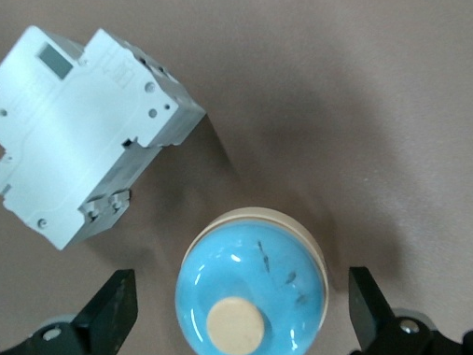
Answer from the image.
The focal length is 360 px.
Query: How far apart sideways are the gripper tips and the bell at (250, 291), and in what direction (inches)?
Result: 0.2 inches right
